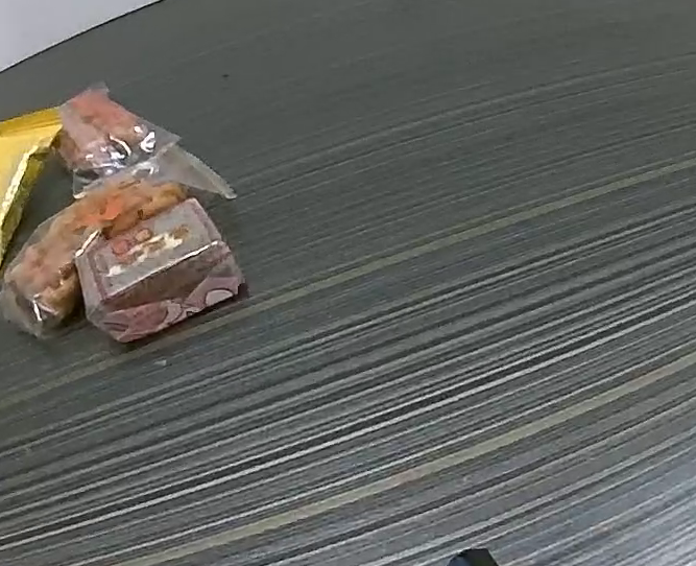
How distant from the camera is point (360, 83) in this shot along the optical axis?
322mm

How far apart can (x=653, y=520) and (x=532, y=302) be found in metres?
0.080

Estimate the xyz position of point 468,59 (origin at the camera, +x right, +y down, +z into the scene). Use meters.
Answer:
(0.066, -0.118, 0.324)

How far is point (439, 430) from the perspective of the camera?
17.6 centimetres

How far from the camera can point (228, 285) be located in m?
0.219

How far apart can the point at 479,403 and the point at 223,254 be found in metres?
0.096

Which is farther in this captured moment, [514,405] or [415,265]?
[415,265]

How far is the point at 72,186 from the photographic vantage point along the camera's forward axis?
30.2cm

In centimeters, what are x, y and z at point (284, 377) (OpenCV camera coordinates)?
(-2.0, 2.9, 19.7)

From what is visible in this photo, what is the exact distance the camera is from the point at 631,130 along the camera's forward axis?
0.861 feet

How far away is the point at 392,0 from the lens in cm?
39.7

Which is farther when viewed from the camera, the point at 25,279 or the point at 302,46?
the point at 302,46

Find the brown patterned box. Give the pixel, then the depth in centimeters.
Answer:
[164, 285], 20.9 centimeters

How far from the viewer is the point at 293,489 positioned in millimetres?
170

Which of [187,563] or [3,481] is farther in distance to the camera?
[3,481]

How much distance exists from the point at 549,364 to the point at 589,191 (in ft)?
0.280

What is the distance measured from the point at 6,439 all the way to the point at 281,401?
99 mm

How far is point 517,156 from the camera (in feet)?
0.848
